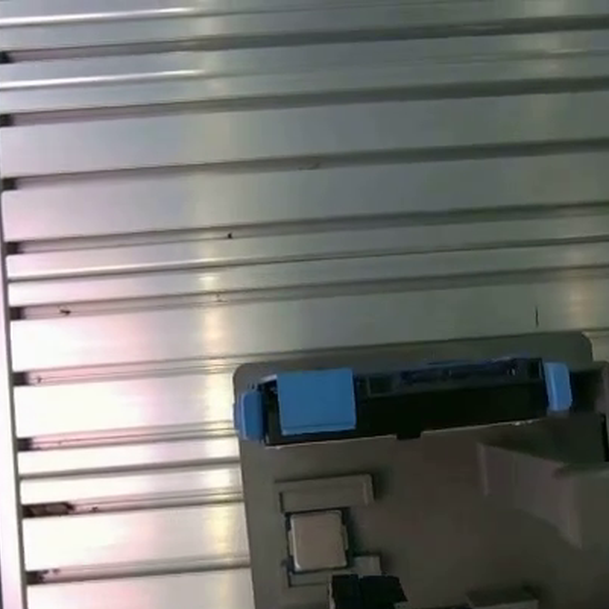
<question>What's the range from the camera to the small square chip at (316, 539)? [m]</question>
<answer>0.346 meters</answer>
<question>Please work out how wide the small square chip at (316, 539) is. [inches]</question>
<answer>1.3 inches</answer>
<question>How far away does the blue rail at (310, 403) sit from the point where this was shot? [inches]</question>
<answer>8.1 inches</answer>
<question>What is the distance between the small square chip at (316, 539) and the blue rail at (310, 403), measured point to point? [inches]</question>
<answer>6.5 inches</answer>
